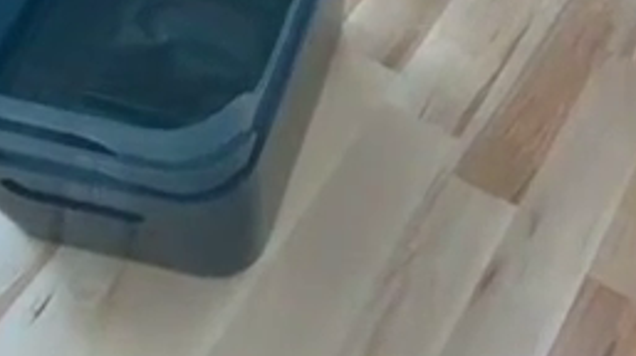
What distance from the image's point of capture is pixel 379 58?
0.450 m

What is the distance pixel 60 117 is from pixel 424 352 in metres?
0.179

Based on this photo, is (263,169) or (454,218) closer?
(263,169)

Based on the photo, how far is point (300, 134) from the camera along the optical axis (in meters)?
0.405

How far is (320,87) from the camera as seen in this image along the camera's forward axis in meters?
0.434

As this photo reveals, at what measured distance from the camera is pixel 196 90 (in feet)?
1.406

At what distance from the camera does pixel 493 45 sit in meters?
0.452

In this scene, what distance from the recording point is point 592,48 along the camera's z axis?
0.449m

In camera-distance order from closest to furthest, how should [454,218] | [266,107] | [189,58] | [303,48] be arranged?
[266,107] < [303,48] < [454,218] < [189,58]

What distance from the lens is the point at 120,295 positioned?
38.1 cm

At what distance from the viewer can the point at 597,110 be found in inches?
16.78

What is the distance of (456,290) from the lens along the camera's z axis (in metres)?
0.373

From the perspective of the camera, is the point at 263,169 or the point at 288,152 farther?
the point at 288,152

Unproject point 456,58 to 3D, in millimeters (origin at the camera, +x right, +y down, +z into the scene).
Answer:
(78, -66, 449)

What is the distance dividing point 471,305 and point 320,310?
71 mm

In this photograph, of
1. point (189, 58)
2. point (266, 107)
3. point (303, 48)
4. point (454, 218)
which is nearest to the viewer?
point (266, 107)

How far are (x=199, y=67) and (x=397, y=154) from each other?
4.35 inches

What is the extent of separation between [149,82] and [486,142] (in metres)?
0.173

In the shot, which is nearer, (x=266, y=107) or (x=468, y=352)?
(x=266, y=107)

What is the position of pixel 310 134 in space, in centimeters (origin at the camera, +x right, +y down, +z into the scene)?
(-0.2, -2.1, 42.5)

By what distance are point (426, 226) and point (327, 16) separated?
0.358ft

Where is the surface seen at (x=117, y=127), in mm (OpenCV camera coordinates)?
(-64, -16, 281)

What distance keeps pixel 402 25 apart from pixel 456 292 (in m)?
0.166
